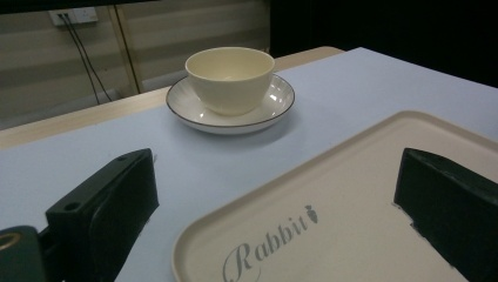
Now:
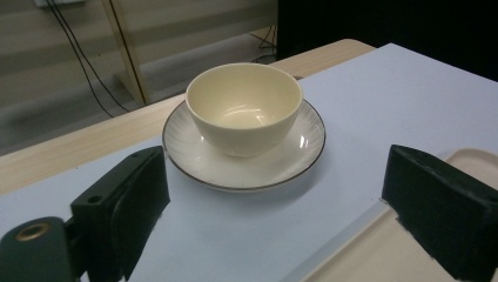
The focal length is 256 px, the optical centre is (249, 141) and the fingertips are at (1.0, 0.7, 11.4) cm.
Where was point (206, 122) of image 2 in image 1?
[200, 78]
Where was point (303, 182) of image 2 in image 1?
[277, 132]
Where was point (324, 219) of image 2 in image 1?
[292, 154]
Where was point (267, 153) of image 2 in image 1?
[248, 113]
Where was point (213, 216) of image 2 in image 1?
[204, 151]
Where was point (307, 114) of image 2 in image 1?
[279, 84]
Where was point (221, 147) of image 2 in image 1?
[212, 102]
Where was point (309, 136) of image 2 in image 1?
[281, 96]
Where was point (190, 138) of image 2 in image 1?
[188, 104]
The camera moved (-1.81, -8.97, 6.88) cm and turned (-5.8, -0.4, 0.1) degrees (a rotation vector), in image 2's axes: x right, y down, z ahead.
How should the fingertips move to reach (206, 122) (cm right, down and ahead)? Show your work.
Match in image 1: (200, 78)
Lens distortion: small
With the camera's turn undone = (200, 78) rotated by (5.8, 0.4, -0.1) degrees = (200, 50)
Parallax in y = 50 - 122 = -72 px
Pixels from centre = 50 - 141 = -91 px
Depth = (focal length × move down - pixels from centre × move ahead) / parallax = (256 × (-8.97) - (-91) × 6.88) / (-72) = (-2296.32 - (-626.08)) / (-72) = -1670.24 / (-72) = 23.2 cm
Right of the camera = (x - centre x) × depth / focal length = (206 - 249) × 23.2 / 256 = -3.9 cm
Down from the camera = (y - centre y) × depth / focal length = (122 - 141) × 23.2 / 256 = -1.7 cm
Offset = (right, down, depth) - fingertips = (-3.9, -1.7, 23.2) - (1.0, 0.7, 11.4) = (-4.9, -2.4, 11.8) cm
Between the fingers? no
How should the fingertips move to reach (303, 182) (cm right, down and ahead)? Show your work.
Match in image 1: (277, 132)
Lens distortion: small
With the camera's turn undone = (277, 132) rotated by (5.8, 0.4, -0.1) degrees = (279, 106)
Parallax in y = 106 - 182 = -76 px
Pixels from centre = 106 - 141 = -35 px
Depth = (focal length × move down - pixels from centre × move ahead) / parallax = (256 × (-8.97) - (-35) × 6.88) / (-76) = (-2296.32 - (-240.8)) / (-76) = -2055.52 / (-76) = 27.0 cm
Right of the camera = (x - centre x) × depth / focal length = (303 - 249) × 27.0 / 256 = 5.7 cm
Down from the camera = (y - centre y) × depth / focal length = (182 - 141) × 27.0 / 256 = 4.3 cm
Offset = (right, down, depth) - fingertips = (5.7, 4.3, 27.0) - (1.0, 0.7, 11.4) = (4.7, 3.6, 15.6) cm
Between the fingers? no
